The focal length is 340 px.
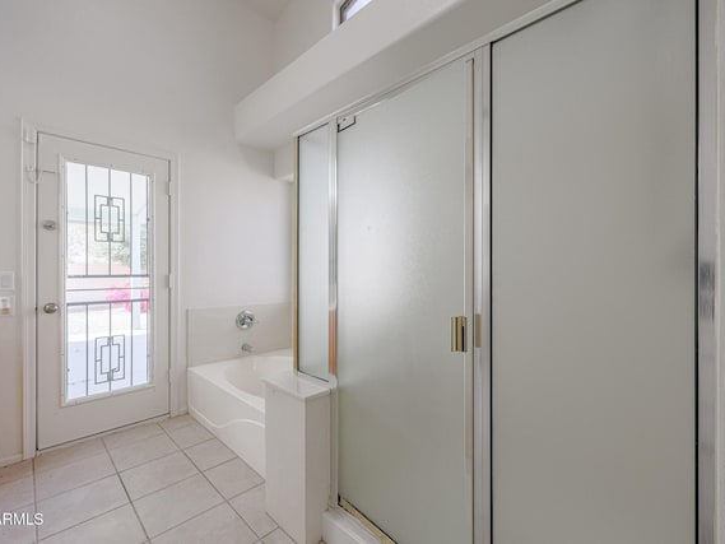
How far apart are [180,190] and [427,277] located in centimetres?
240

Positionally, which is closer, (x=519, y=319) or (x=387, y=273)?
(x=519, y=319)

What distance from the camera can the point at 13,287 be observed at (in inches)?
82.8

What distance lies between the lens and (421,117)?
4.16 ft

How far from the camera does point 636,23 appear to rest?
84 cm

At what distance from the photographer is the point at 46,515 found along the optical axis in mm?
1672

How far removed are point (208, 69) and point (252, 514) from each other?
3291 mm

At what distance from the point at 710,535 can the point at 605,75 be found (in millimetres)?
1077

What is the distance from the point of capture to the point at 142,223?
8.61ft

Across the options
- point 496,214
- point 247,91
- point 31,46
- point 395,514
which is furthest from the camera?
point 247,91

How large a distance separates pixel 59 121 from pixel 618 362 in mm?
3241

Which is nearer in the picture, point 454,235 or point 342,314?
point 454,235

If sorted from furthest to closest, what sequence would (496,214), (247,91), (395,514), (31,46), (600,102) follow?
(247,91)
(31,46)
(395,514)
(496,214)
(600,102)

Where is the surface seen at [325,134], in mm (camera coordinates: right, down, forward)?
(-179, -663, 1653)

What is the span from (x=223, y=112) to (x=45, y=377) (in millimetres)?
2397

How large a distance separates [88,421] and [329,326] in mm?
2077

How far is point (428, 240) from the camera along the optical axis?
4.08ft

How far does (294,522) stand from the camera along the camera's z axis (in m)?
1.54

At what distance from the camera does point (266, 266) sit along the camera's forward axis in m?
3.36

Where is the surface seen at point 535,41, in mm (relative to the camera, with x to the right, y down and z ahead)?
(504, -672, 1004)

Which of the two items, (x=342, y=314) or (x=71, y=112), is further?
(x=71, y=112)

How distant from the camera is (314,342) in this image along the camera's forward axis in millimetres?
1712

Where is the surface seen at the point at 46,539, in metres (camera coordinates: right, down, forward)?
(-1.42, 1.20, 1.53)
